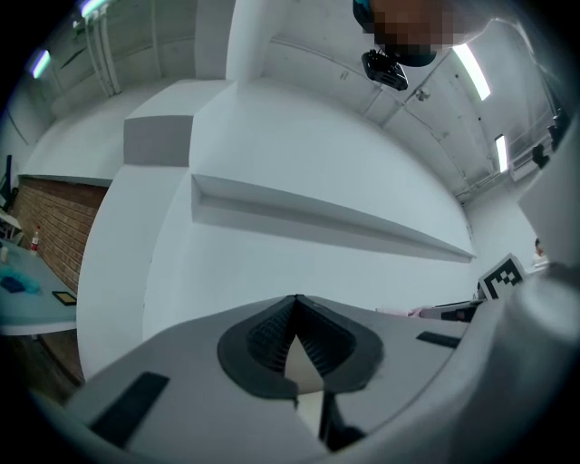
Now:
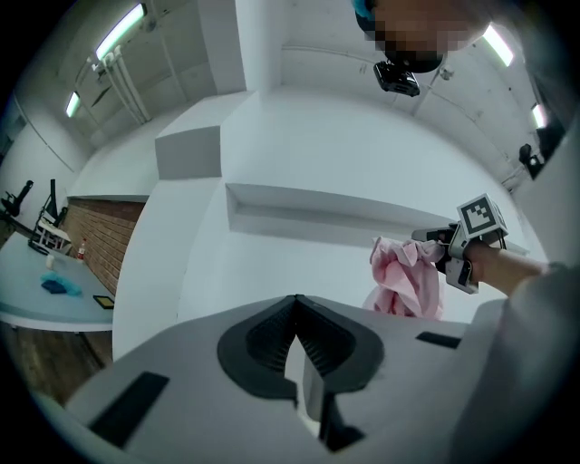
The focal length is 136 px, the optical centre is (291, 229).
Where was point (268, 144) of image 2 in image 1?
[239, 139]
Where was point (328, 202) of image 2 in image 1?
[289, 201]
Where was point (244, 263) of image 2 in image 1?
[207, 254]
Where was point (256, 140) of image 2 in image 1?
[227, 133]
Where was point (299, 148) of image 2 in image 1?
[268, 146]
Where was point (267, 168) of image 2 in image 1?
[235, 163]
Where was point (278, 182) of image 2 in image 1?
[244, 178]
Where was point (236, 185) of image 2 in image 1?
[202, 176]
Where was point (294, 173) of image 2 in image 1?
[261, 171]
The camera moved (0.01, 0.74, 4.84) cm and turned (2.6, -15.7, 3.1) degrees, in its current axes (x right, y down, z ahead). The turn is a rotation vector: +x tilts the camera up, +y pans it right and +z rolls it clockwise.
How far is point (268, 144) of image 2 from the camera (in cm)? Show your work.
Same point in image 1: (239, 139)
Lens distortion: too large to triangulate
Estimated depth ≈ 60.1 cm
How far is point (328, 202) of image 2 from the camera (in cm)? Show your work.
Same point in image 1: (289, 201)
Lens distortion: small
Without the rotation = (289, 201) rotated by (-2.6, 15.7, -3.1) degrees = (326, 206)
Shift in y = 206 − 202 = 4 px, too small to triangulate
Estimated depth ≈ 55.1 cm
